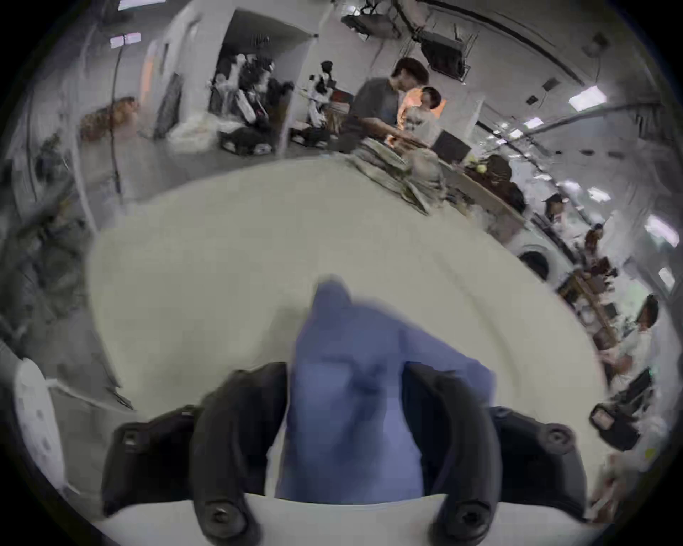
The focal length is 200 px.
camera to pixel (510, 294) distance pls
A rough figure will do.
16 inches or so.
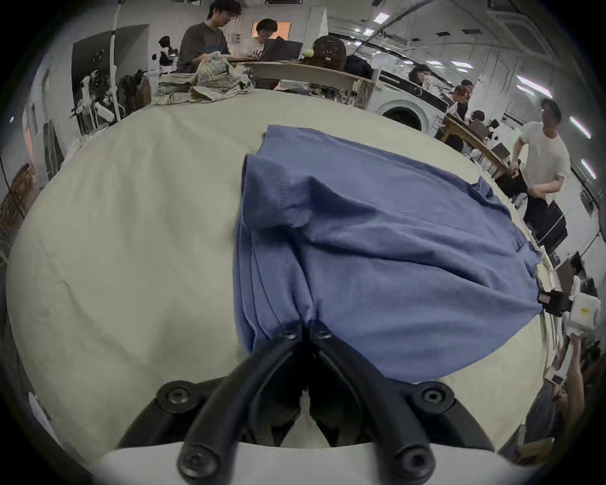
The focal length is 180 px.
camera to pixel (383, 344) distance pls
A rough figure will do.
5 inches or so.
